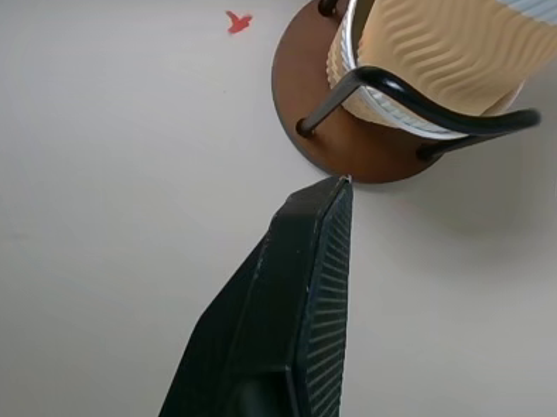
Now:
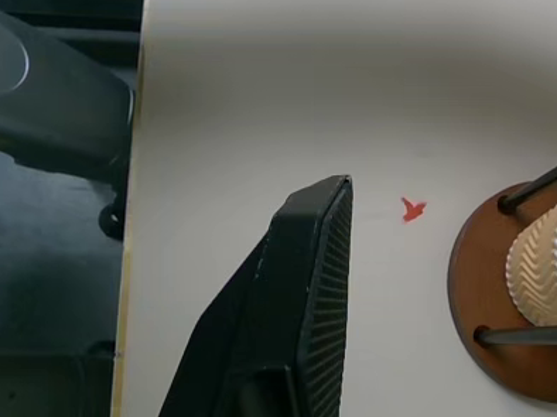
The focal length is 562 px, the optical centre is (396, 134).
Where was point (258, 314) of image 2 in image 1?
on the gripper
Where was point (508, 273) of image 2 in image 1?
[328, 69]
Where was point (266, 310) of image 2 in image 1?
on the gripper
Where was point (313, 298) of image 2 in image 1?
on the gripper
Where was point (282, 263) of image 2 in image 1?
on the gripper
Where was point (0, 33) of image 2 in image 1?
out of view
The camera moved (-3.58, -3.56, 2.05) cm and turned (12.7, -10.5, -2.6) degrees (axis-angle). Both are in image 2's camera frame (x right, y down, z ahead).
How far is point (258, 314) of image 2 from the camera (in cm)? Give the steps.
Same point in image 1: it moves with the camera, so can't triangulate
Depth by eye: about 6.5 cm
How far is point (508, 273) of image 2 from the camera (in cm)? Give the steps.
Same point in image 1: (328, 69)
Lens distortion: small
Corrected for the turn = (328, 69) rotated by (-12.7, 10.5, 2.6) degrees = (432, 194)
Shift in y = 194 - 273 = -79 px
Pixels from centre = 194 - 134 = 60 px
Depth = (focal length * move down - pixels from centre * move ahead) / shift = (562 * (-3.56) - 60 * 2.05) / (-79) = (-2000.72 - 123) / (-79) = -2123.72 / (-79) = 26.9 cm
